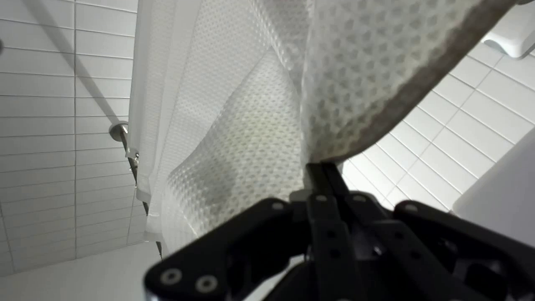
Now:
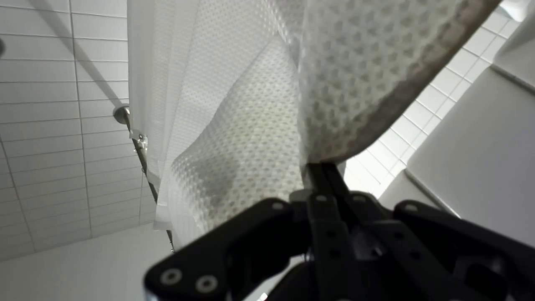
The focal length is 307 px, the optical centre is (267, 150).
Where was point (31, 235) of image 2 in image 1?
[12, 254]
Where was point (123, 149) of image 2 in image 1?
[117, 167]
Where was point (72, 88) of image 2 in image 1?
[69, 104]
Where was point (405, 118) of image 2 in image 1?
[401, 142]
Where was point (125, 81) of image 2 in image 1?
[125, 98]
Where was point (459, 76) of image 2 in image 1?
[455, 106]
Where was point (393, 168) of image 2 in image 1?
[389, 194]
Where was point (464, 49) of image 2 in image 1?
[460, 81]
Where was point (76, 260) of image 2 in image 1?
[58, 282]
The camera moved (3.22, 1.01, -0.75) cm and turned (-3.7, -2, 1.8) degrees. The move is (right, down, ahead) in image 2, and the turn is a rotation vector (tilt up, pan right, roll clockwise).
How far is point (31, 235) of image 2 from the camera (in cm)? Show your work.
Match in image 1: (12, 254)
Lens distortion: small
Corrected for the turn = (12, 254) rotated by (3.7, 2, -1.8) degrees = (37, 237)
Shift in x = 37 − 31 = 6 px, too small to triangulate
Depth by eye ≈ 127.3 cm
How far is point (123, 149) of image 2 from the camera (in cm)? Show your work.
Match in image 1: (117, 167)
Lens distortion: small
Corrected for the turn = (117, 167) rotated by (3.7, 2, -1.8) degrees = (131, 151)
Shift in x = 131 − 123 = 8 px, too small to triangulate
Depth by eye ≈ 121.9 cm
